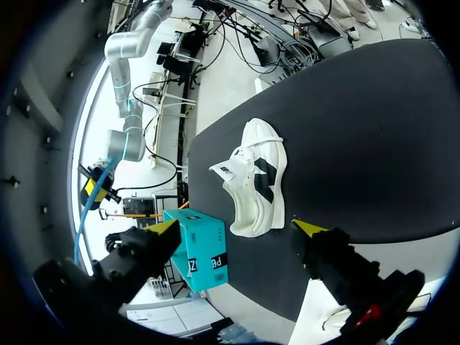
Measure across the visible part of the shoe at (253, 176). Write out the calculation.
Actual size ≈ 21.4 cm
Opposite edges: (241, 141), (271, 228)
Size in pixels = √((271 - 241)² + (228 - 141)²) = 92 px
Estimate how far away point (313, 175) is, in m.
0.285
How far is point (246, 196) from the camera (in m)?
0.332
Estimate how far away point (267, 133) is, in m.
0.339
